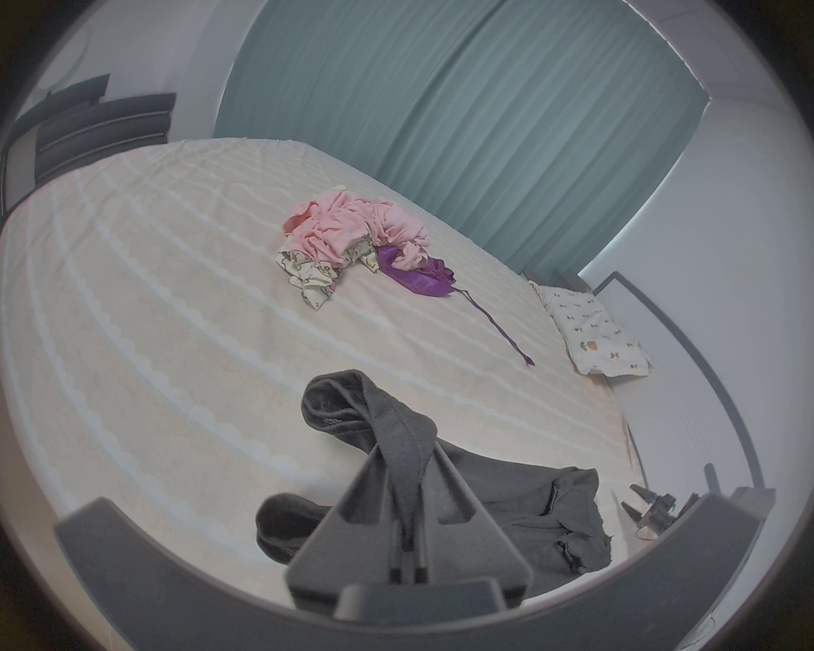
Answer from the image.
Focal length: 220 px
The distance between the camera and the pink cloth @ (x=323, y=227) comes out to 12.1in.
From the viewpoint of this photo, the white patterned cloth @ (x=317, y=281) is 11.0in away.
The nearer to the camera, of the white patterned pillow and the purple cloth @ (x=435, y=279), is the purple cloth.
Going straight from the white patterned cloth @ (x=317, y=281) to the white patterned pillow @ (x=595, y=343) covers 41.0in.
